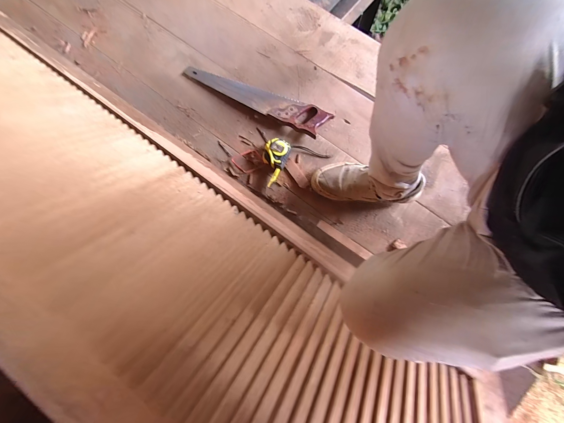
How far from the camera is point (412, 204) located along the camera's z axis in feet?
2.21

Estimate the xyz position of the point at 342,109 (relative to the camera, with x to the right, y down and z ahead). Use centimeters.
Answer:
(18.3, -31.1, 73.1)

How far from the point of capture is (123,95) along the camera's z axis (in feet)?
2.41

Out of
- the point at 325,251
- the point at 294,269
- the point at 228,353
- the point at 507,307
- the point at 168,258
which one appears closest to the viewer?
the point at 507,307

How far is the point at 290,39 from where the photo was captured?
788mm

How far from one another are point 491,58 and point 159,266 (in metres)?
0.54

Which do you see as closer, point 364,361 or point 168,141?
point 364,361

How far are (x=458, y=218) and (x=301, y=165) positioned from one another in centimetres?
46.0

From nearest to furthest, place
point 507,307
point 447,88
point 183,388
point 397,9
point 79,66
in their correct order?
point 447,88 < point 507,307 < point 183,388 < point 79,66 < point 397,9

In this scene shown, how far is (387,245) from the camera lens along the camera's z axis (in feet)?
2.13

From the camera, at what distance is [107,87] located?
0.73 metres

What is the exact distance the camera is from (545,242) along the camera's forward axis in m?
0.22

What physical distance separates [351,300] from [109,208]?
480mm

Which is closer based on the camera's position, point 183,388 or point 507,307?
point 507,307

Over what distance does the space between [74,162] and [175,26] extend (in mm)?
588

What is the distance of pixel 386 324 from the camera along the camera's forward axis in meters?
0.34

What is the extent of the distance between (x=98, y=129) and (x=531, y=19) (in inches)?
31.50

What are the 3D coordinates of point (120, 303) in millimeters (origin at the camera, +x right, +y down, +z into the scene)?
(-251, 144, 373)

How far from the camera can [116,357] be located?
325 millimetres

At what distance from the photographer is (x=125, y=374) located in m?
0.32

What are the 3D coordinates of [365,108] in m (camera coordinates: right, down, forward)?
(0.256, -0.315, 0.735)

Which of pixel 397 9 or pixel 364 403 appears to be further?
pixel 397 9

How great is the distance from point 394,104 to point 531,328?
1.083 ft
